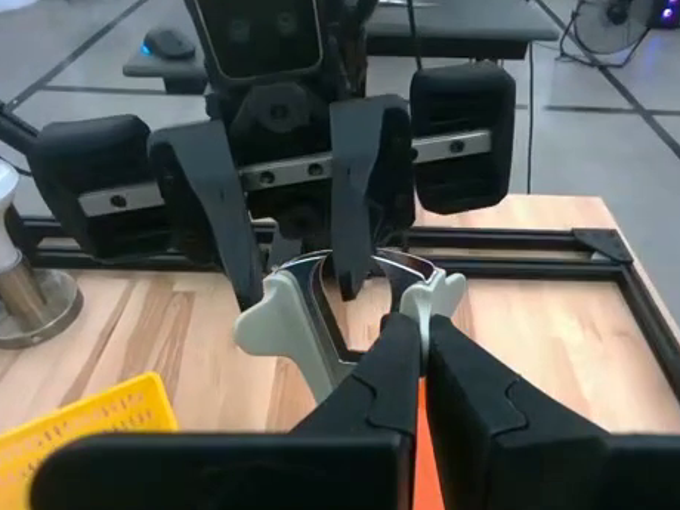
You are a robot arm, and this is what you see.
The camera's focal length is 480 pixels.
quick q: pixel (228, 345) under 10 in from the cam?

No.

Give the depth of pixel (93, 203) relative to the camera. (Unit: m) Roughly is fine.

0.20 m.

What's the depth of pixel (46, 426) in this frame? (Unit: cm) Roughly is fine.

39 cm.

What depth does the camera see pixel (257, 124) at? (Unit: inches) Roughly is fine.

8 in.

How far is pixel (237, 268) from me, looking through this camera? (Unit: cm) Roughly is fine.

14 cm.

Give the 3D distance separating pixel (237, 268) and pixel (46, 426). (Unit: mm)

345 mm.

